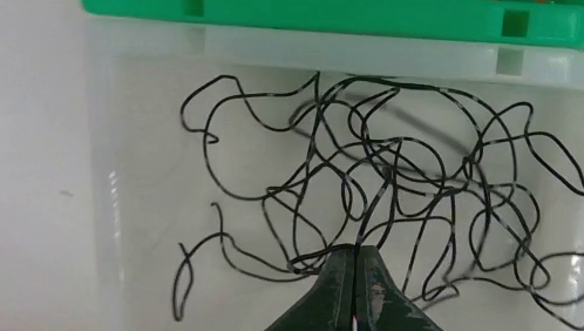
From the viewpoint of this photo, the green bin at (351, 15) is 5.6 inches away.
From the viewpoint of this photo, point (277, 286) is 9.8 inches away.
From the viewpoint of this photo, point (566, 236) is 8.2 inches away.
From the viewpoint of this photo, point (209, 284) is 10.1 inches away.
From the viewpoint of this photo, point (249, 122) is 9.3 inches away.
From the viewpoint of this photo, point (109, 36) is 6.4 inches away.
